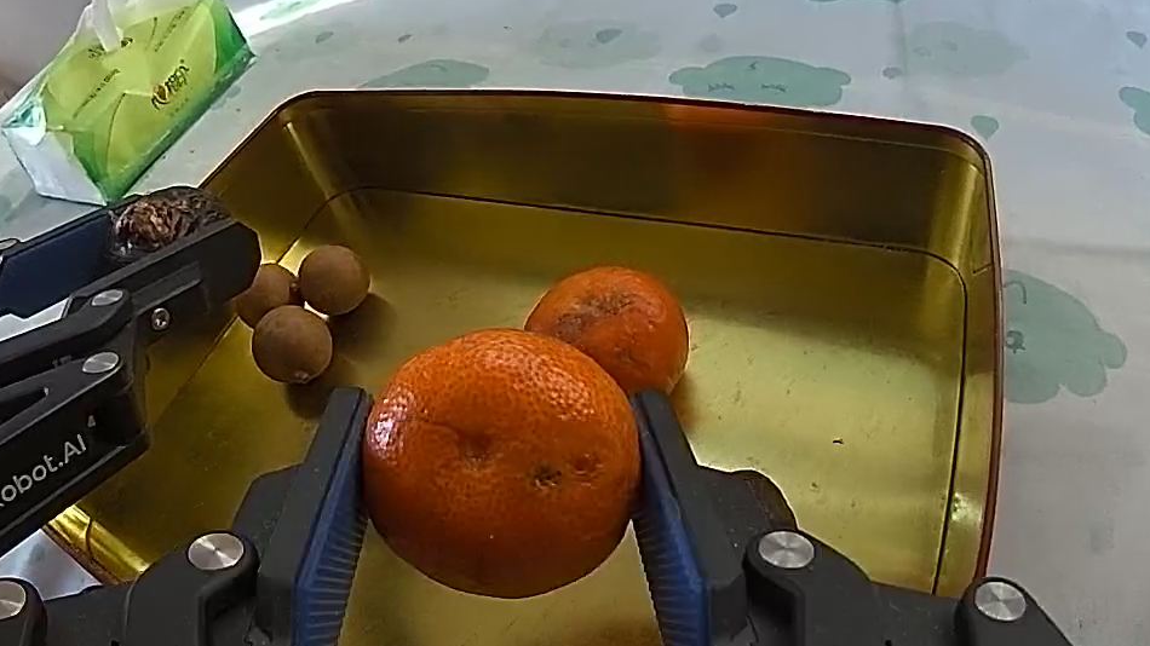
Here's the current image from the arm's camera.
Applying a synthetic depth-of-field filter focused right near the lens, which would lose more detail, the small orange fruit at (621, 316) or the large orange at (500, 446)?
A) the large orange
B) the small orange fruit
B

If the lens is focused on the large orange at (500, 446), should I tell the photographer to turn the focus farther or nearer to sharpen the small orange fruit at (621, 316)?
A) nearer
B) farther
B

